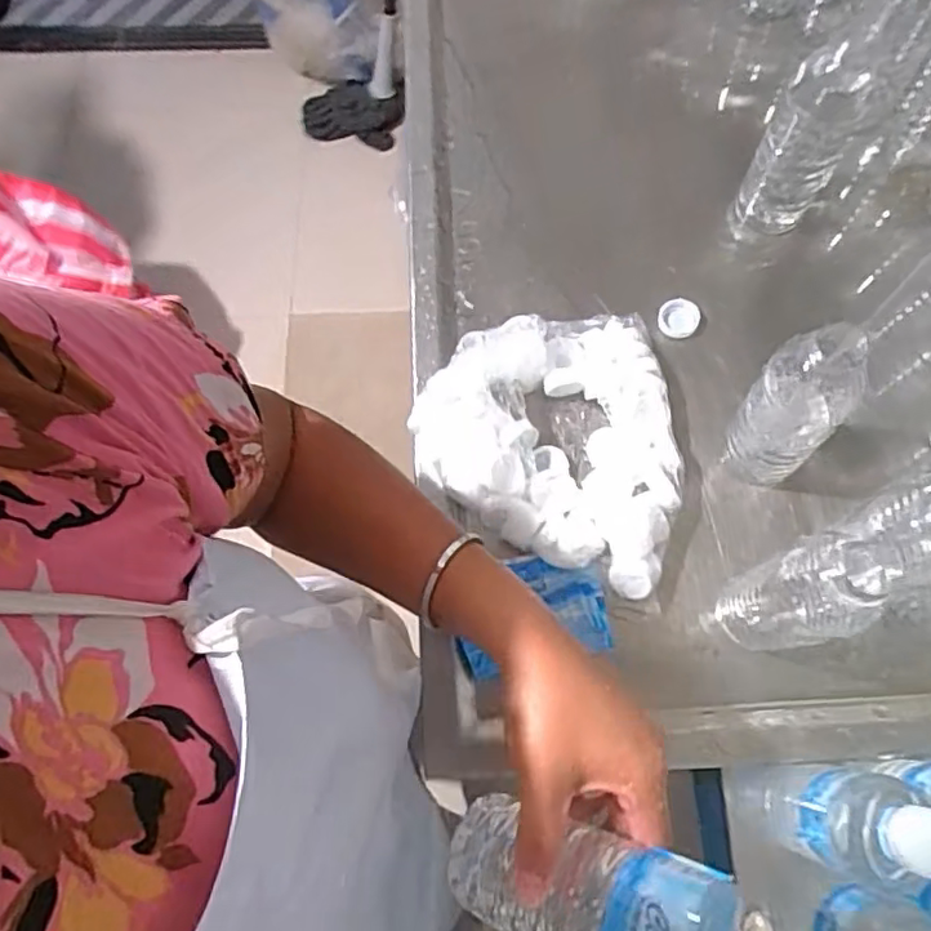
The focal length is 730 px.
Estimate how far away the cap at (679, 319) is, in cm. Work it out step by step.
Endpoints: (656, 319), (702, 319)
True size ≈ 3.8 cm
Size in pixels = 702 - 656 = 46 px
Depth = focal length × true size / size in pixels = 730 × 3.8 / 46 = 60.3 cm
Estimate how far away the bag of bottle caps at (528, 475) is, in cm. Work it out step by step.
Endpoints: (628, 316), (628, 601)
True size ≈ 21.6 cm
Size in pixels = 601 - 316 = 285 px
Depth = focal length × true size / size in pixels = 730 × 21.6 / 285 = 55.3 cm
